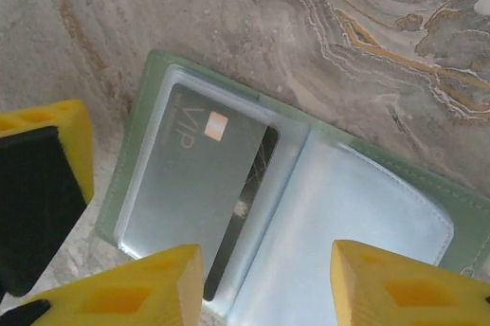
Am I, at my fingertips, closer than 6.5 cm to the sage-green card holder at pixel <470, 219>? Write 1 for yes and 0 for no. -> 0
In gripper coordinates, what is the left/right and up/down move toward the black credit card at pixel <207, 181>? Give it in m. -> Move the gripper 0.025 m left and 0.022 m down.
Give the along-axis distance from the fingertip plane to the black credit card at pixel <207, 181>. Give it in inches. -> Roughly 2.6 in.
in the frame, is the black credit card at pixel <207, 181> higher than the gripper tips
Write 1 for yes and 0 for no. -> 1.
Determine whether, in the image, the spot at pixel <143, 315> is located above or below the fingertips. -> In the image, the spot at pixel <143, 315> is below the fingertips.
